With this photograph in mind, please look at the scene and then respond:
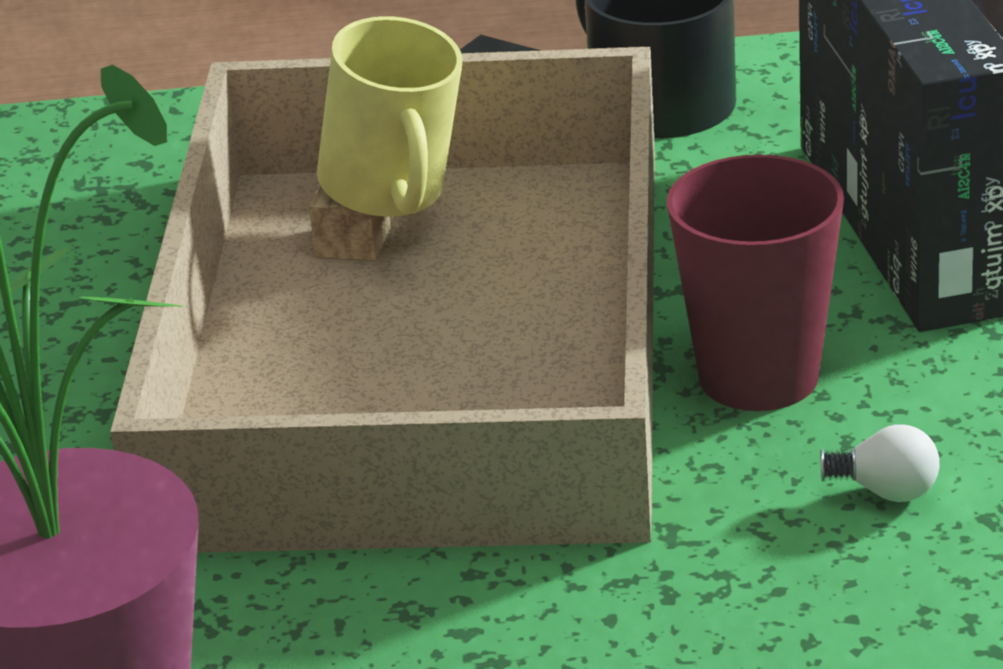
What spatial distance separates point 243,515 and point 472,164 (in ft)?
1.252

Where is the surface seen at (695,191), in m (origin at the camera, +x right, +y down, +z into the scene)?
(0.101, -0.075, 1.550)

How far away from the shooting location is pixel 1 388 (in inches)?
49.65

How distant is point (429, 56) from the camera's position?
1.682 meters

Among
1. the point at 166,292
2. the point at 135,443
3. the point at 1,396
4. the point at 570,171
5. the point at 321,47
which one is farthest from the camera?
the point at 321,47

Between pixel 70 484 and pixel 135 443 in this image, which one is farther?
pixel 135 443

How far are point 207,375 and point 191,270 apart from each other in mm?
59

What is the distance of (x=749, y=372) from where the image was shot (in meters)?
1.538

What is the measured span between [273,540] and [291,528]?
0.47 inches

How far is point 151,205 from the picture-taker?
1.774 meters

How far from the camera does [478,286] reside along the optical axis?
1669mm

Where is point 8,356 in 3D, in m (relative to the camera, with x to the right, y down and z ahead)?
(-0.273, 0.012, 1.646)

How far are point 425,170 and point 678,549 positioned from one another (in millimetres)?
281

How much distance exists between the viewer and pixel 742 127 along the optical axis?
5.928ft

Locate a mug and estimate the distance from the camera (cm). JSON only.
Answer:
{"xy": [386, 124], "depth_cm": 163.5}

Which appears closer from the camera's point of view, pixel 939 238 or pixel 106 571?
pixel 106 571

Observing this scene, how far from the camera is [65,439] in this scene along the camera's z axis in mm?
1575

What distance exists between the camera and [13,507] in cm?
132.5
